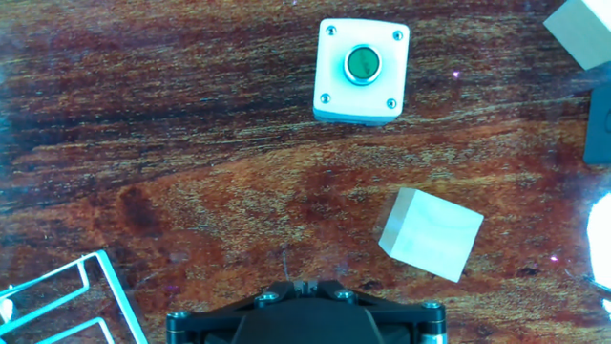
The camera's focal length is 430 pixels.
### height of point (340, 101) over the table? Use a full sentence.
Point (340, 101) is 7.4 cm above the table.

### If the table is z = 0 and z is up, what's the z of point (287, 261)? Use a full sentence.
Point (287, 261) is 0.0 cm above the table.

